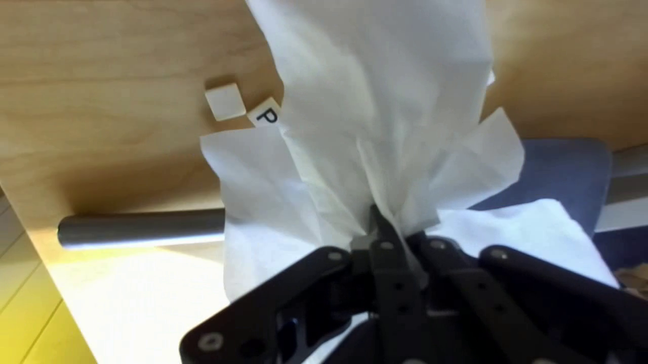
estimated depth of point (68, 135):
8.4in.
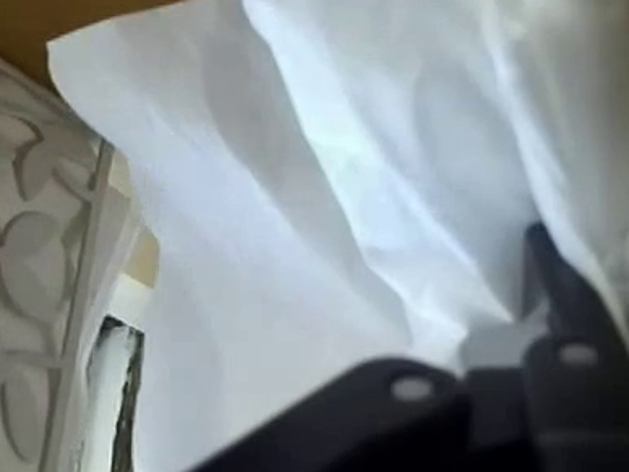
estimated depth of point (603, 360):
4.9in.
